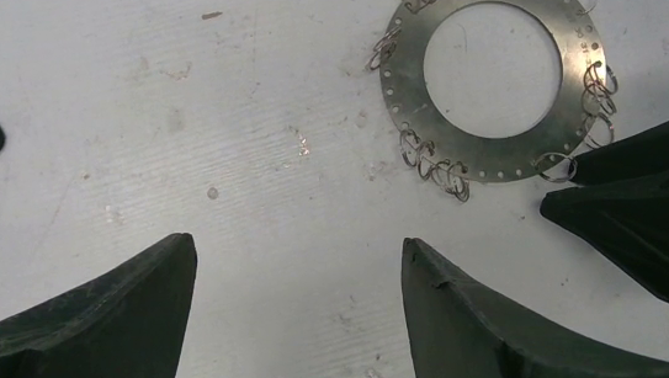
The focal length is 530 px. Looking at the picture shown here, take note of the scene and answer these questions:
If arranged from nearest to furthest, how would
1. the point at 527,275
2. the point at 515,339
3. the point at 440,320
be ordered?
the point at 515,339 < the point at 440,320 < the point at 527,275

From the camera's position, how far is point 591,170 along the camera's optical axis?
12.41 inches

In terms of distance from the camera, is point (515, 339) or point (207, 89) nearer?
point (515, 339)

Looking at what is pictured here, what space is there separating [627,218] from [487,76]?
0.384 ft

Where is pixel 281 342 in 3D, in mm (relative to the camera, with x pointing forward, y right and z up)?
(314, -31, -91)

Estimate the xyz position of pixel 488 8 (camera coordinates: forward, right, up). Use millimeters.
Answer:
(337, 97, 114)

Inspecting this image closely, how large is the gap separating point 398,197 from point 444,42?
101mm

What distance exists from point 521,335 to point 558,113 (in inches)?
11.21

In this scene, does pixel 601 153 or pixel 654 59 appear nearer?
pixel 601 153

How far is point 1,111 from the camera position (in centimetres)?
31.1

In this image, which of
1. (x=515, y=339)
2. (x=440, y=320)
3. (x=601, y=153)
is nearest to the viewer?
(x=515, y=339)

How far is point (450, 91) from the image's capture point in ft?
1.087

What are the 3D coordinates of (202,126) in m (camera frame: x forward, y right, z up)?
(0.319, -0.080, 0.038)

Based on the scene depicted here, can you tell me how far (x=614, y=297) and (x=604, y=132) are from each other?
0.102m

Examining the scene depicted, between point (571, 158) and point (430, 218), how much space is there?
0.312ft

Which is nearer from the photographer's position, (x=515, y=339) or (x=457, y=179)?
(x=515, y=339)

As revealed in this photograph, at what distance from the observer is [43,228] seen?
1.012 ft

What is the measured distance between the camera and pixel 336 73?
0.327 metres

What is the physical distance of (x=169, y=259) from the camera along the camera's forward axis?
121 millimetres

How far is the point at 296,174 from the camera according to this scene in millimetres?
321

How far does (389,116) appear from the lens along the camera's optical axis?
328 mm

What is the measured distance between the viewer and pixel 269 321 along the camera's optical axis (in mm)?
314

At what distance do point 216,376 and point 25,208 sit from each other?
5.93 inches
